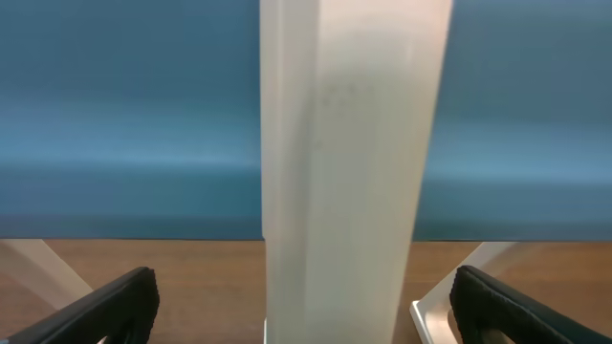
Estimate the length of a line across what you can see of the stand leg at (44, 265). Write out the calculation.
Real span ≈ 2.4 cm
Edge pixels: (30, 288), (54, 252)
Span in pixels = √((54 − 30)² + (288 − 252)²) = 43 px
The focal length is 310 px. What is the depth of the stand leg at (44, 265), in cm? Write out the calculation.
Distance from the camera = focal length × real span / span in pixels = 310 × 2.4 / 43 = 17.3 cm
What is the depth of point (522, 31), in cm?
7.0
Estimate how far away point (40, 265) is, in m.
0.174
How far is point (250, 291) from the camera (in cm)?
30.7
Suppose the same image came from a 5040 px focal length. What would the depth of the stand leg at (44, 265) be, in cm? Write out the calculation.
Distance from the camera = focal length × real span / span in pixels = 5040 × 2.4 / 43 = 281.3 cm
